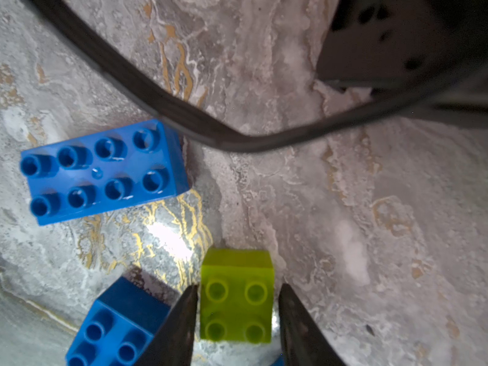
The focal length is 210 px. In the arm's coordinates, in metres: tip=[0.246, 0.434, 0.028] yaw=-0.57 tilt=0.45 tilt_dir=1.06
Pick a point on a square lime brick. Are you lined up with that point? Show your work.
Square lime brick: pixel (236, 272)
Spot straight below the gripper: (236, 296)
Gap right in the picture ≈ 0.001 m
Gap up in the picture ≈ 0.016 m
Picture right, in the arm's axes = (cos(yaw), sin(yaw)) = (cos(-0.57), sin(-0.57)) = (0.842, -0.540)
Picture up, in the arm's axes = (-sin(yaw), cos(yaw)) = (0.540, 0.842)
Move = gap right × picture right + gap up × picture up = 0.001 × (0.842, -0.540) + 0.016 × (0.540, 0.842) = (0.009, 0.013) m
Target = tip + move = (0.246, 0.434) + (0.009, 0.013) = (0.255, 0.447) m
Distance to move = √(0.009² + 0.013²) = 0.016 m
Lined up (within 0.02 m)? 0.016 < 0.02, so yes
